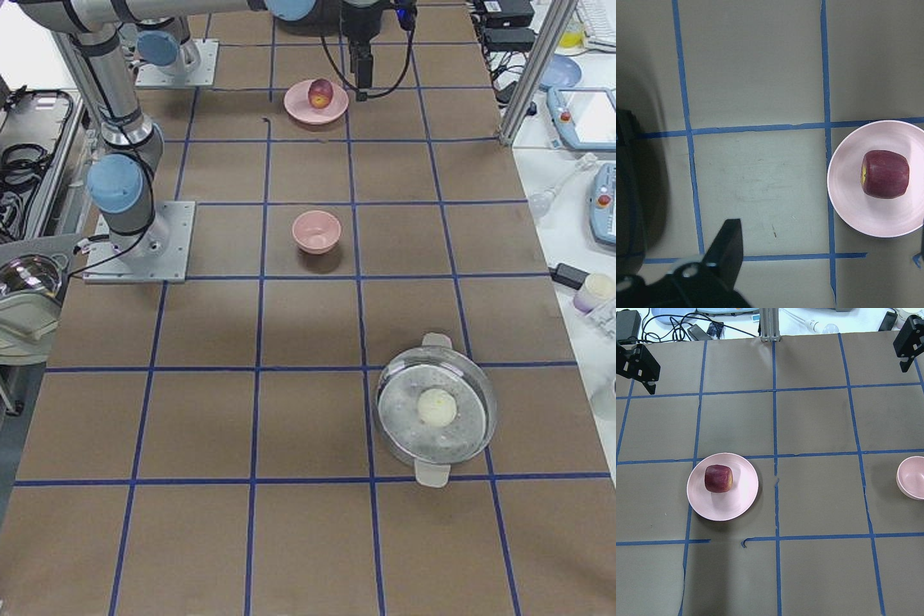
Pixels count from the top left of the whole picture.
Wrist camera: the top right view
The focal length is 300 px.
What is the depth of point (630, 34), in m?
0.497
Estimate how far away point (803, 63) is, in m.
0.496
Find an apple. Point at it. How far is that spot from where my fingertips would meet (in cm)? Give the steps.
Where the fingertips would meet: pixel (831, 225), depth ≈ 15.9 cm
Apple: pixel (886, 174), depth ≈ 43.6 cm
Ahead = object depth - fingertip depth = 43.6 - 15.9 = 27.7 cm
Right of the fingertips ≈ 10.0 cm
Down from the fingertips ≈ -0.8 cm
Distance = sqrt(ahead^2 + right^2 + down^2) = sqrt(27.7^2 + 10.0^2 + (-0.8)^2) = 29.5 cm
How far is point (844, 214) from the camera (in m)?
0.509
